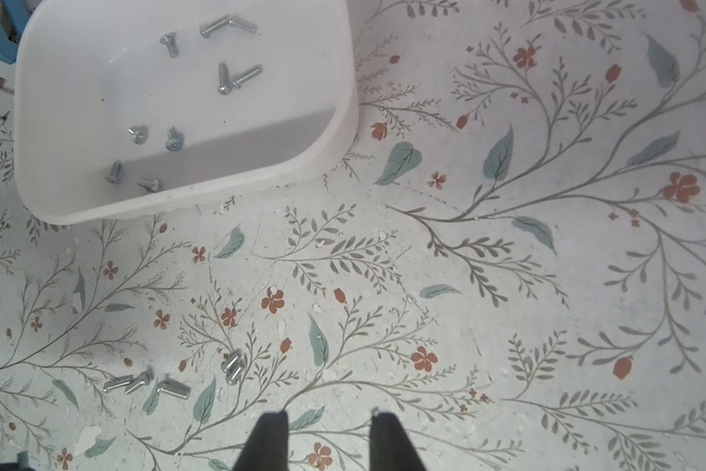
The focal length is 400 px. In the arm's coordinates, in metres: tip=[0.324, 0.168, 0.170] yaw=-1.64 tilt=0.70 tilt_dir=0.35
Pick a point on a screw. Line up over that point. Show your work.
Screw: pixel (223, 69)
Spot straight below the gripper: (413, 344)
Gap right in the picture: about -0.137 m
Gap up in the picture: about 0.186 m
Picture right, in the arm's axes = (cos(yaw), sin(yaw)) = (cos(-1.64), sin(-1.64)) = (-0.069, -0.998)
Picture up, in the arm's axes = (-sin(yaw), cos(yaw)) = (0.998, -0.069)
Move = gap right * picture right + gap up * picture up = -0.137 * (-0.069, -0.998) + 0.186 * (0.998, -0.069) = (0.195, 0.124) m
New position = tip + move = (0.324, 0.168) + (0.195, 0.124) = (0.519, 0.292) m
Length of the move = sqrt(0.195^2 + 0.124^2) = 0.231 m
Already lined up (within 0.02 m)? 0.231 >= 0.02, so no
